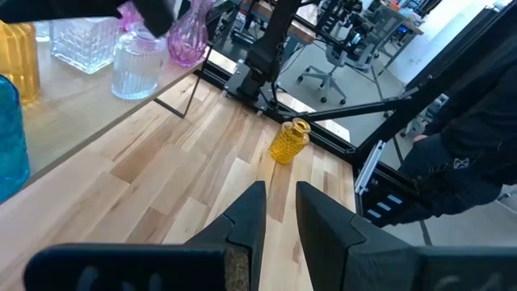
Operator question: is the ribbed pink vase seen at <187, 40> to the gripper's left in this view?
Yes
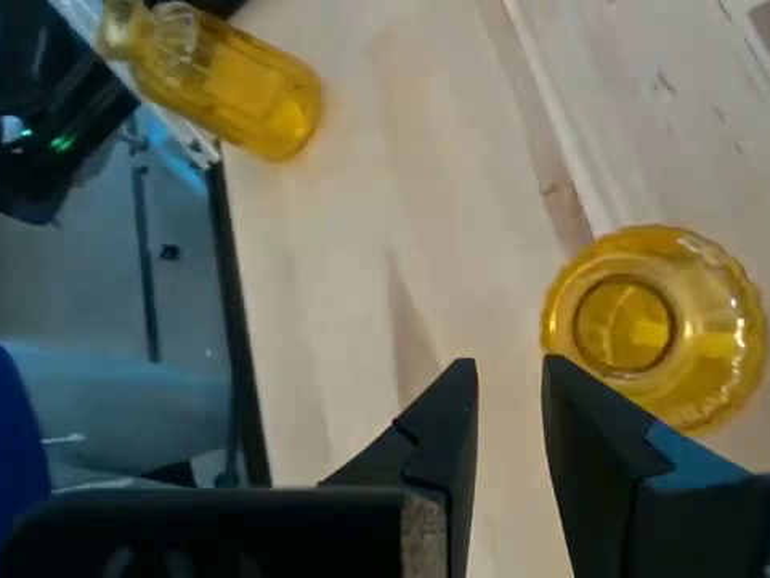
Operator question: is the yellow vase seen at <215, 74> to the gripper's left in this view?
Yes
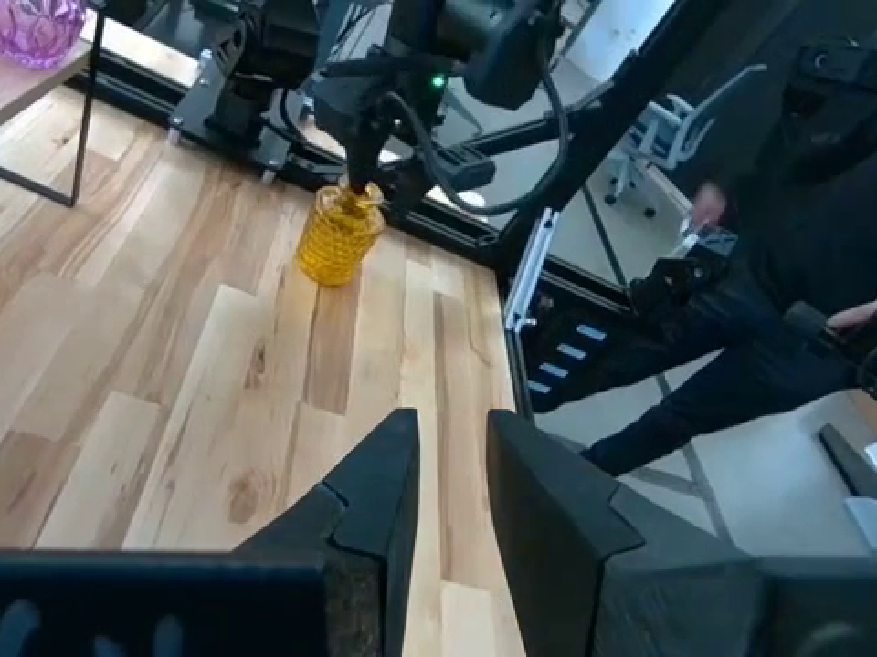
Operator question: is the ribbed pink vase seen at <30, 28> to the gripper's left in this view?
Yes
